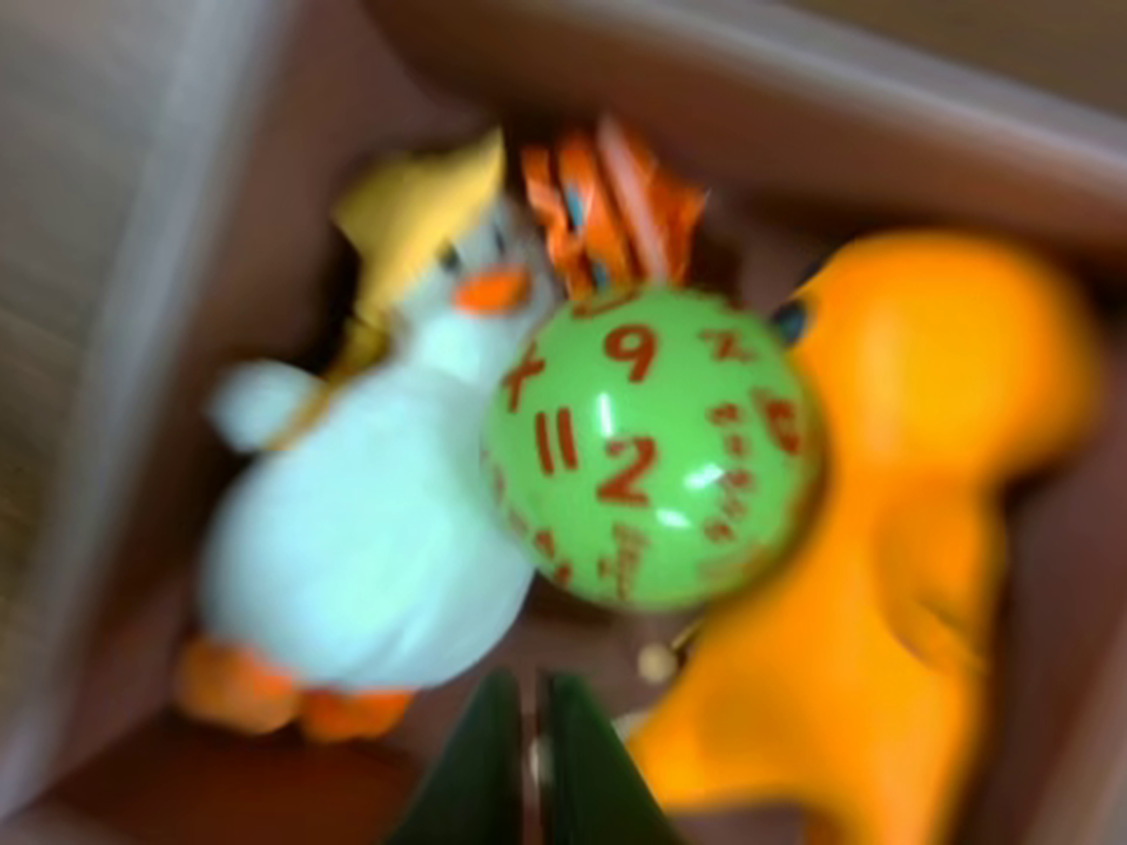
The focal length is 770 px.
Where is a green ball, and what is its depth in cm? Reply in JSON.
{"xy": [651, 435], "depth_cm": 12.6}
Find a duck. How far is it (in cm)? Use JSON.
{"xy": [822, 705], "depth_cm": 14.4}
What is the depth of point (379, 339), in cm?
18.5
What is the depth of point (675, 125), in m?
0.170
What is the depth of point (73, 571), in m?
0.144
